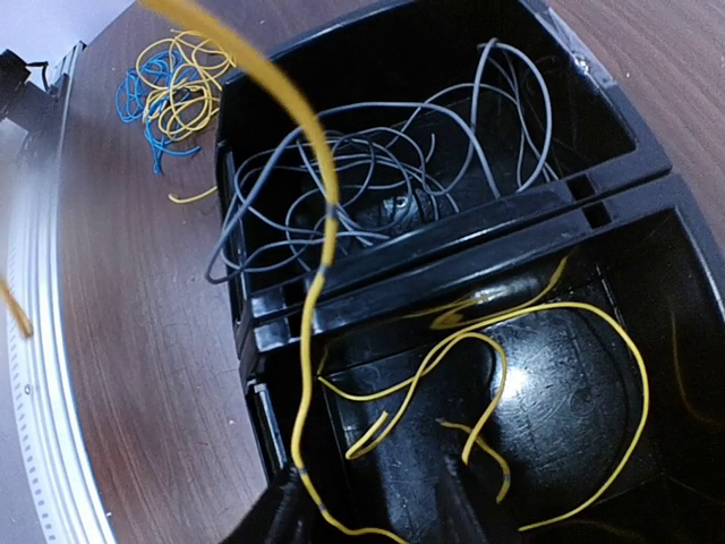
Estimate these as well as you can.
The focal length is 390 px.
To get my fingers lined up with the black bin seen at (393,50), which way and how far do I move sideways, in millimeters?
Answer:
Right 10 mm.
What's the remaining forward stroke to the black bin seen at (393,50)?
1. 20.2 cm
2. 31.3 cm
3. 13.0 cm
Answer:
3
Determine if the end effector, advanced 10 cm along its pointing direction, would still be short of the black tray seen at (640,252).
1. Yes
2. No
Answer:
2
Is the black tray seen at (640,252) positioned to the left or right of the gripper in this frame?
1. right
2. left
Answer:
1
